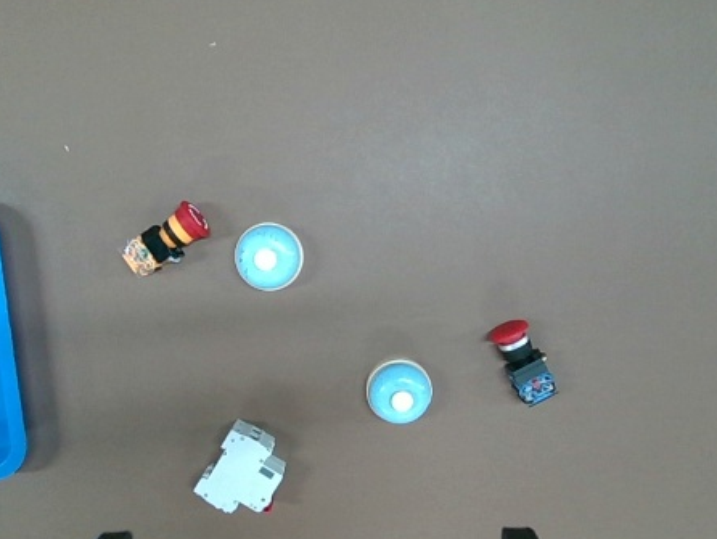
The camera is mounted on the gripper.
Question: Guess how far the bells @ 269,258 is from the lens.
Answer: about 562 mm

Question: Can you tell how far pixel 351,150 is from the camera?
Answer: about 594 mm

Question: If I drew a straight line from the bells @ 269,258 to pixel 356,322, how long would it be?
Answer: about 109 mm

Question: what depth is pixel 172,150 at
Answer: about 591 mm

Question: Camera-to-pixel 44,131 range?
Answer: about 587 mm

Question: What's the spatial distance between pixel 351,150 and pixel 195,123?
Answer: about 147 mm

